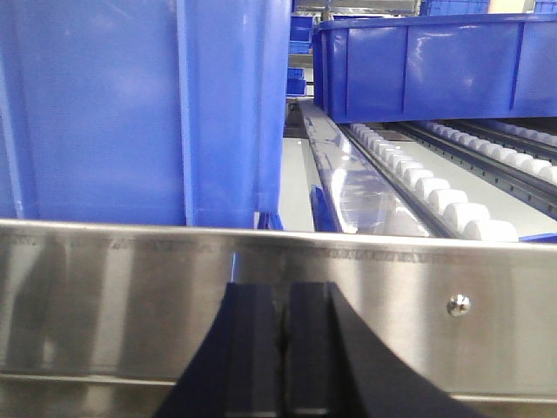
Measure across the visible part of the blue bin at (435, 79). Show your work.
Actual size ≈ 16.7 cm
Edges: (434, 17), (437, 118)
Apparent size = √((437 - 434)² + (118 - 17)²) = 101 px
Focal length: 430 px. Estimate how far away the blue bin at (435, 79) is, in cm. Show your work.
Depth = focal length · actual size / apparent size = 430 · 16.7 / 101 = 71.1 cm
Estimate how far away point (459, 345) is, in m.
0.197
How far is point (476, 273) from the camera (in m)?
0.180
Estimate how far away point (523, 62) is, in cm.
71.2
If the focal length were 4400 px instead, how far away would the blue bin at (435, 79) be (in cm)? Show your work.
Depth = focal length · actual size / apparent size = 4400 · 16.7 / 101 = 727.5 cm
